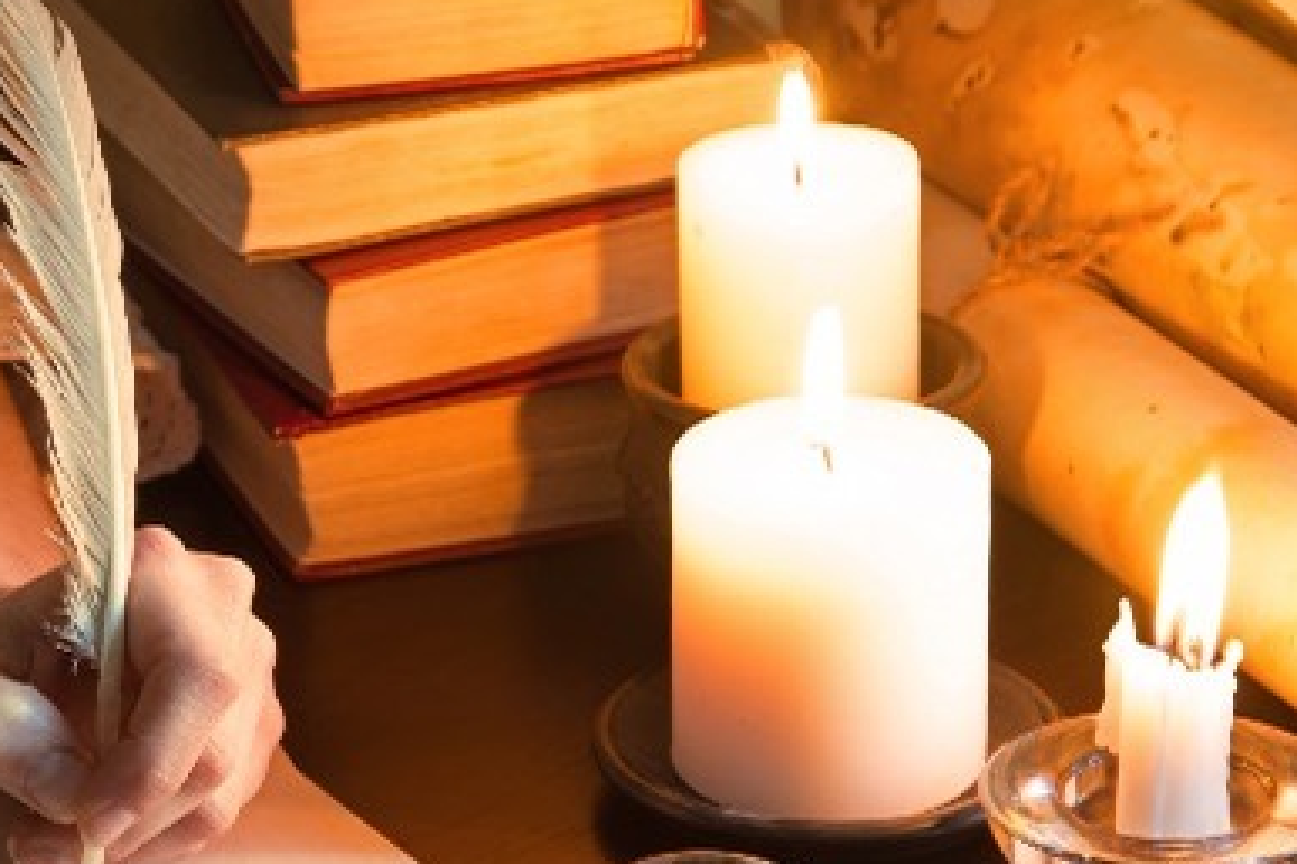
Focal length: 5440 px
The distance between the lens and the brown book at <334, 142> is 5 ft.
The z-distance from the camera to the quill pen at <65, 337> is 5 ft.
